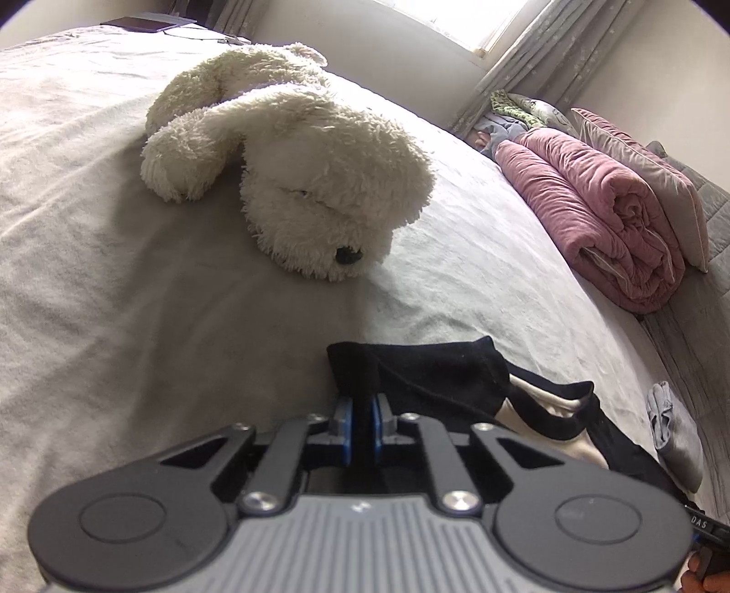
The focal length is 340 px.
Query: Based on this photo, what's the distance between point x=219, y=96 and point x=157, y=402 (inches)? Just the number.
Result: 10.4
Query: Based on this photo, what's the distance between point x=396, y=322 and point x=143, y=221 (inches)? Just the number.
Result: 7.2
Query: Based on this photo, what's the distance between point x=358, y=562 and point x=320, y=112 (inches)? Just the number.
Result: 7.8
Query: What's the camera depth reading for point x=320, y=112 (inches)? Just the number.
Result: 6.5
Query: Is point x=396, y=322 less than 22 inches from the camera?
Result: yes
Query: What's the range from the camera to point x=143, y=221 (inches)? Just the number.
Result: 6.8
